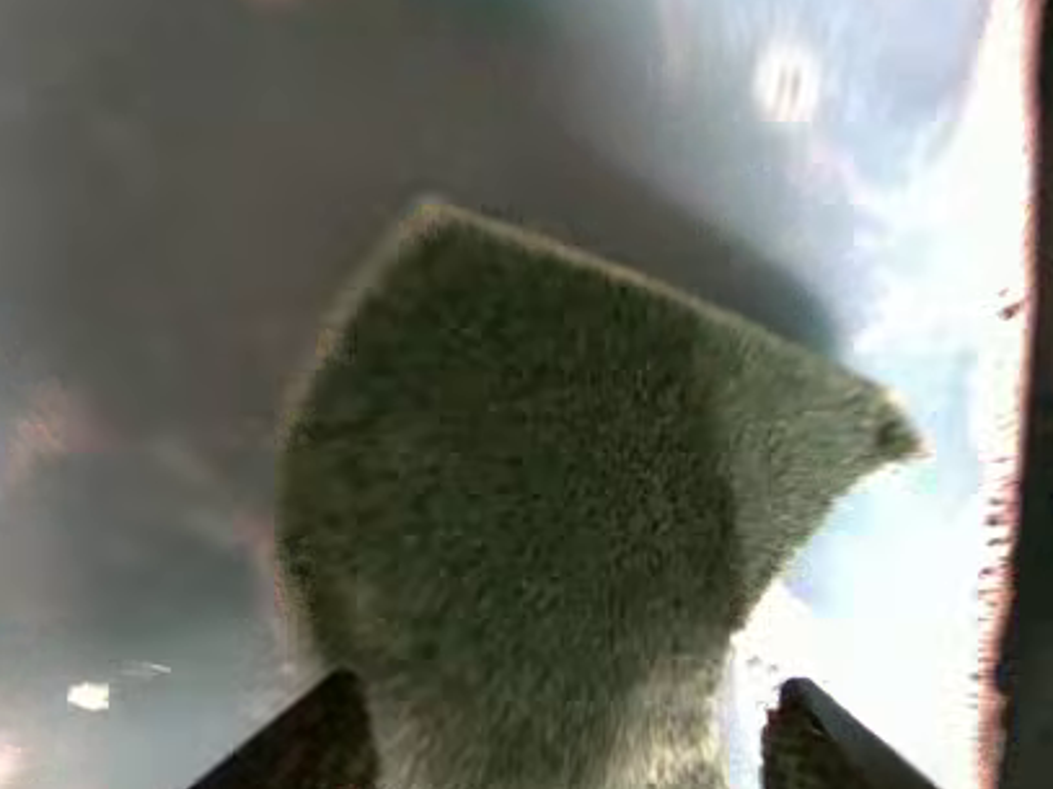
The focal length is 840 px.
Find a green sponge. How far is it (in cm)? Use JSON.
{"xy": [573, 451], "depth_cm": 12.1}
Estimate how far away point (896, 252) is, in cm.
12.9
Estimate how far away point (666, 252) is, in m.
0.122
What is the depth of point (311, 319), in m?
0.112
